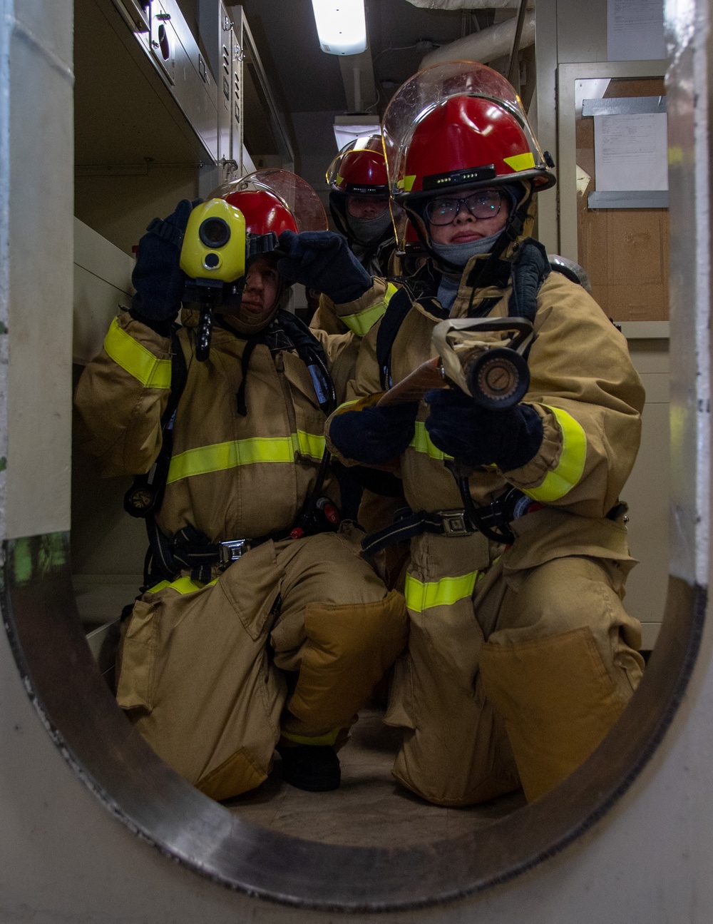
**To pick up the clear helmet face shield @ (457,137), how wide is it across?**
0.3 m

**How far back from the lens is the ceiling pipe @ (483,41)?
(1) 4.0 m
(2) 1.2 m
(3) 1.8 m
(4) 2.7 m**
1

